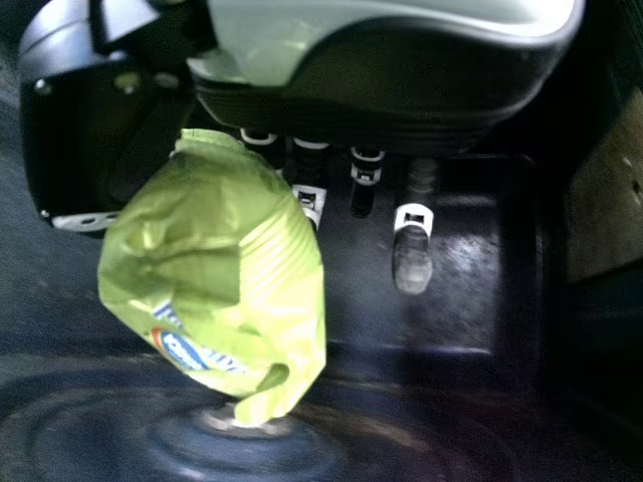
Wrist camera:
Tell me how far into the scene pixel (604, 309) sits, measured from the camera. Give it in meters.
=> 0.155
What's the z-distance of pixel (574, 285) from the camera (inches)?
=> 7.6
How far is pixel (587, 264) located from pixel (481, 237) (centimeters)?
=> 13.1
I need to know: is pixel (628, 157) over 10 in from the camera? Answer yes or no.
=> No
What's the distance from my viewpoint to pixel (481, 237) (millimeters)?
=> 304
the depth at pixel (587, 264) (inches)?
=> 6.9
